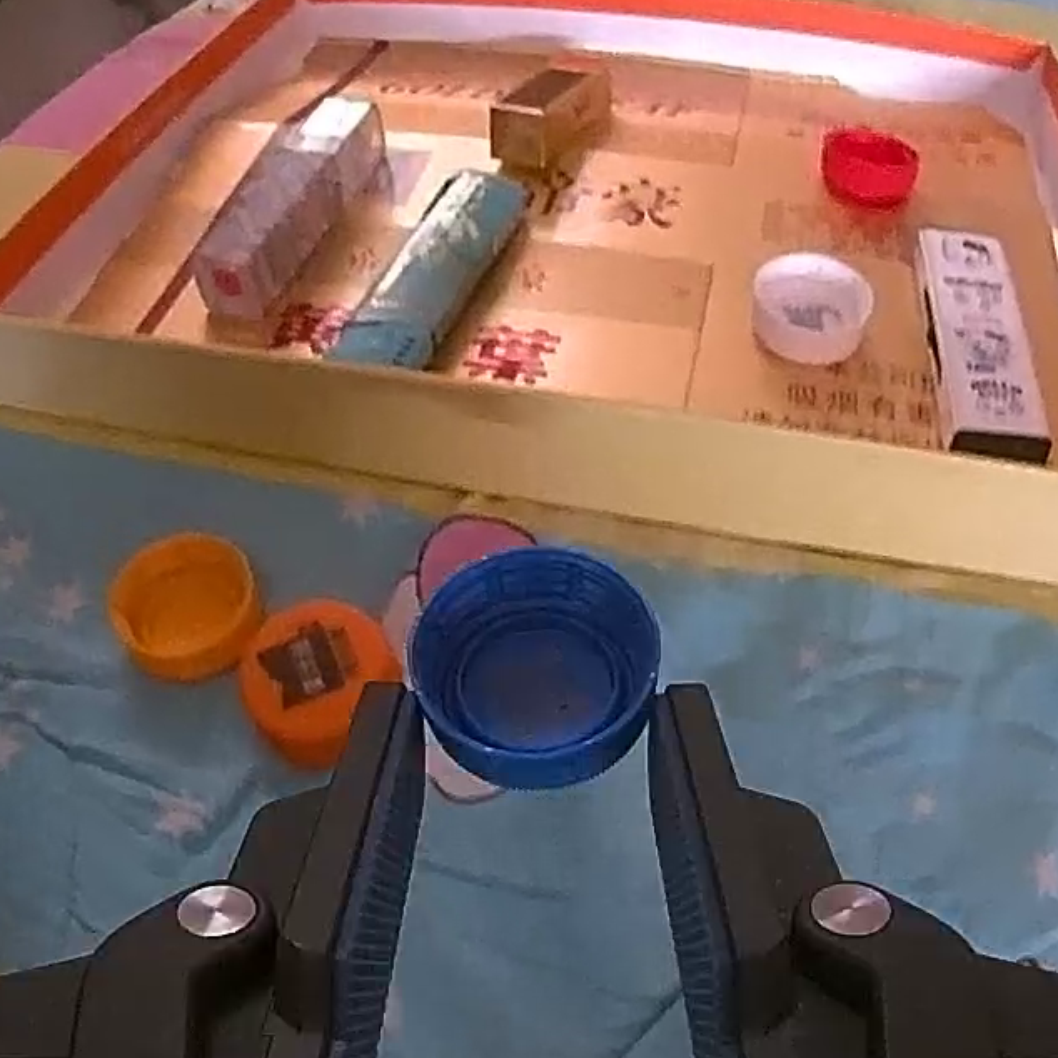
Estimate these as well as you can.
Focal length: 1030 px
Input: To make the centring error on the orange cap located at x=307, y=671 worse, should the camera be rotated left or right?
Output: right
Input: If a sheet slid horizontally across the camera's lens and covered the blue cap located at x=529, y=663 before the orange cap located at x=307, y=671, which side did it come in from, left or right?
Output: right
